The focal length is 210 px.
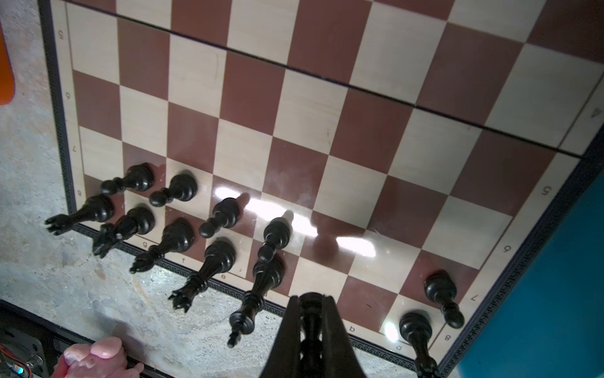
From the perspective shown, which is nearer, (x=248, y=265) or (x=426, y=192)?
(x=426, y=192)

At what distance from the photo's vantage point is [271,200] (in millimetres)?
123

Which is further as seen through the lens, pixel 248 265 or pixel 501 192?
pixel 248 265

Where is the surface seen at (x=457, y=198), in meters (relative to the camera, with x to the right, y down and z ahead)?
(0.072, 0.006, 0.105)

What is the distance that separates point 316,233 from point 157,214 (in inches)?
4.25

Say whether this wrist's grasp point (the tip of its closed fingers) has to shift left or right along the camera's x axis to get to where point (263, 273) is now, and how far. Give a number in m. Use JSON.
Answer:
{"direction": "left", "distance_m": 0.027}

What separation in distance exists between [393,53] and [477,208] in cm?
7.9

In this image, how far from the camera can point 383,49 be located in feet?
0.30

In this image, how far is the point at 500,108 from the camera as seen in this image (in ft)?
0.30

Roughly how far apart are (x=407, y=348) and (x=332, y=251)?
79 millimetres

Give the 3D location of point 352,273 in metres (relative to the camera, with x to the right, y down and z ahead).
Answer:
(0.025, 0.049, 0.128)

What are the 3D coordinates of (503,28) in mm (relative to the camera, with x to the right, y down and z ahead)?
(76, -58, 84)

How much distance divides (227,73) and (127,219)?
104 millimetres

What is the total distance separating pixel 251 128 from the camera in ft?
0.37

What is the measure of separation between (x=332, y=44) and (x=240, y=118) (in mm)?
56

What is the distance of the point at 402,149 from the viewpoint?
103 mm

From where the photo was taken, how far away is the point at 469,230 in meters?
0.11

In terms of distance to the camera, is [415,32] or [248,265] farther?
[248,265]

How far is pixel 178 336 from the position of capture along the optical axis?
0.660 feet

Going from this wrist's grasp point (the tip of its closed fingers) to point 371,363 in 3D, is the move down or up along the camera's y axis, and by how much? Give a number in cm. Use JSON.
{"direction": "down", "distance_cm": 8.0}

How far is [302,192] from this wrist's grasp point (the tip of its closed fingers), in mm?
53

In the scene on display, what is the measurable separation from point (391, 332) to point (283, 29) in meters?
0.17

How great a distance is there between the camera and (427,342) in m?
0.12

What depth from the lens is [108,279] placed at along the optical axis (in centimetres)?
19.7

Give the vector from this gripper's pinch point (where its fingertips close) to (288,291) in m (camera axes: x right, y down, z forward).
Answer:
(-0.014, 0.014, 0.046)
